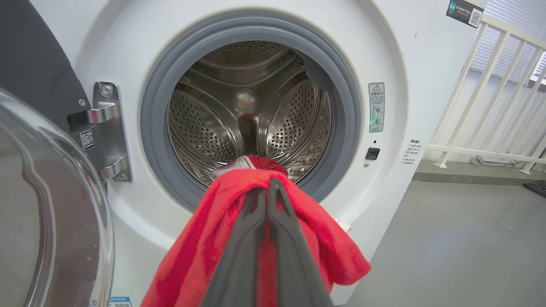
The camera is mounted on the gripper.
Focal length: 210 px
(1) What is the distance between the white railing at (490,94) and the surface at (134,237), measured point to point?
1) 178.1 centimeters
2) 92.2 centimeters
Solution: 1) 178.1 centimeters
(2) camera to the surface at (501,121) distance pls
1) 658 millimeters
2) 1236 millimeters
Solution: 2) 1236 millimeters
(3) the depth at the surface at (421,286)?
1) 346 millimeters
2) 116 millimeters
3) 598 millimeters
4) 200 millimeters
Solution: 3) 598 millimeters
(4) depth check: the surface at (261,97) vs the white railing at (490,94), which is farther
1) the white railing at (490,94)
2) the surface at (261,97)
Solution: 1) the white railing at (490,94)
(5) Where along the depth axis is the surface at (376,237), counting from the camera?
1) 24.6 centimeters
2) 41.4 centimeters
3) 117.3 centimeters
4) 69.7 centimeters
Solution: 2) 41.4 centimeters
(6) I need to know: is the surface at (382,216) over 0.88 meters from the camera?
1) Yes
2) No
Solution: 2) No
